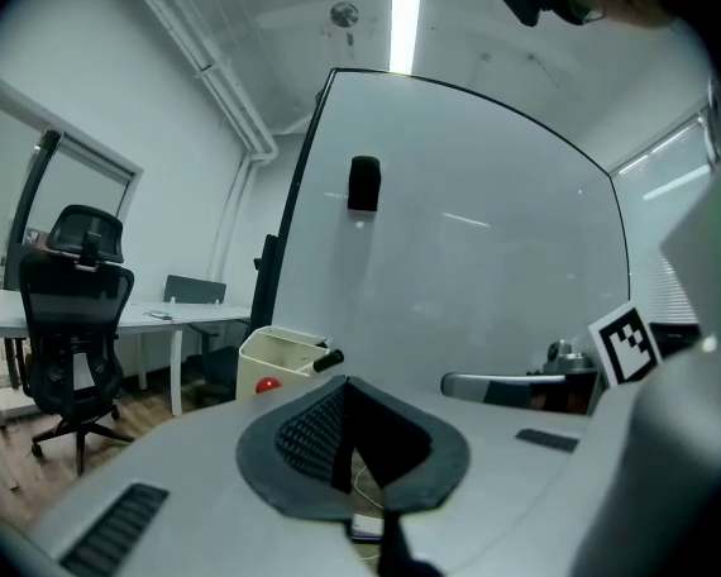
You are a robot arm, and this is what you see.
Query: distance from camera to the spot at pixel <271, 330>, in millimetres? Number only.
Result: 316
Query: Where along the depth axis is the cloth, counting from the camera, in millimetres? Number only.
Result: No cloth visible
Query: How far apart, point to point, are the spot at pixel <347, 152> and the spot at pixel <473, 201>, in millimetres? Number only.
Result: 283
